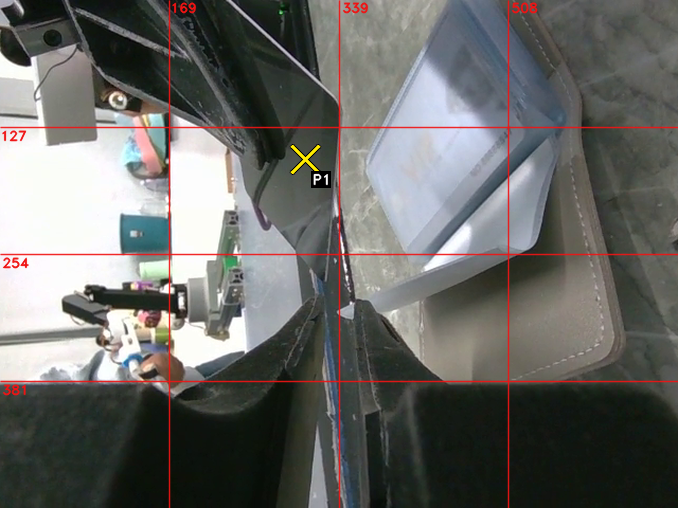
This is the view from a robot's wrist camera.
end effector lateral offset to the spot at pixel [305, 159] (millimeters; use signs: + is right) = -9
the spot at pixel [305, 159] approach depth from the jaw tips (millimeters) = 26
